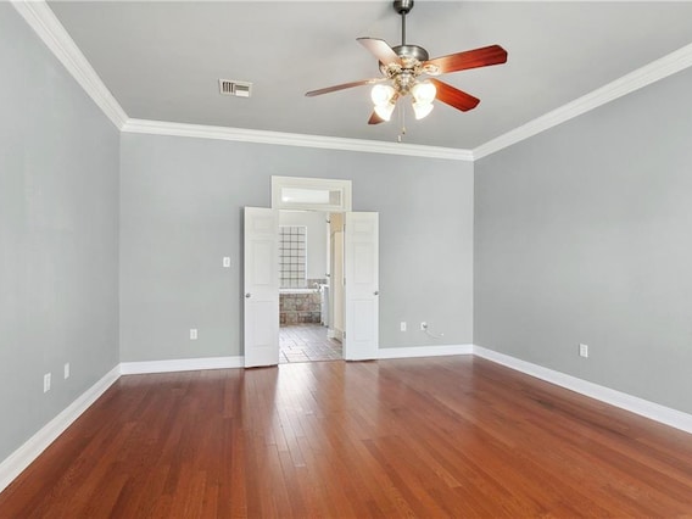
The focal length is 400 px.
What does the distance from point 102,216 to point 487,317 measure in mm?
4774

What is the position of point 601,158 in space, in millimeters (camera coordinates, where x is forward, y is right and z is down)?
(3855, 2423, -956)

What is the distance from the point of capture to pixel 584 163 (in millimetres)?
4033

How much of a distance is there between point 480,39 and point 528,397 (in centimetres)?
315

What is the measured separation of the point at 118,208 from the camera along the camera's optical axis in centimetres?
447

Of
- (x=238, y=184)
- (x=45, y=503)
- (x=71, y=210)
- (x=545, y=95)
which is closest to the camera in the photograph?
(x=45, y=503)

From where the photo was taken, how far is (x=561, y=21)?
8.86 ft

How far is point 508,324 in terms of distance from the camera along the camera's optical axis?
5056mm

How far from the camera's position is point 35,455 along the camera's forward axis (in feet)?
8.30

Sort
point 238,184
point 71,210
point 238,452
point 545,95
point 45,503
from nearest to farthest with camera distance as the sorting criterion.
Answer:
point 45,503 < point 238,452 < point 71,210 < point 545,95 < point 238,184

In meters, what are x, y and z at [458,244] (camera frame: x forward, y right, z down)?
(5.78, 1.62, -0.22)

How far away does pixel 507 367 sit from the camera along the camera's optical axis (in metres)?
4.99

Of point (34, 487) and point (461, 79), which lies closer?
point (34, 487)

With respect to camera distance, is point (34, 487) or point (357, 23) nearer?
point (34, 487)

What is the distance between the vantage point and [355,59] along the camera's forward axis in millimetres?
3151

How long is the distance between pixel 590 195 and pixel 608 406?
6.47ft

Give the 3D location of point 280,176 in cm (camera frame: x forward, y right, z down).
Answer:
(507, -83, -106)

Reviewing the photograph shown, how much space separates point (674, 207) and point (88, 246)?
16.2ft

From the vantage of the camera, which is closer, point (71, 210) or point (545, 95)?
point (71, 210)

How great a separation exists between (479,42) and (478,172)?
9.77 feet

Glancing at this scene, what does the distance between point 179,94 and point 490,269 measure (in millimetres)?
4283

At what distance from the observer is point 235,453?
2643mm

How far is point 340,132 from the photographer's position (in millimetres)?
4902
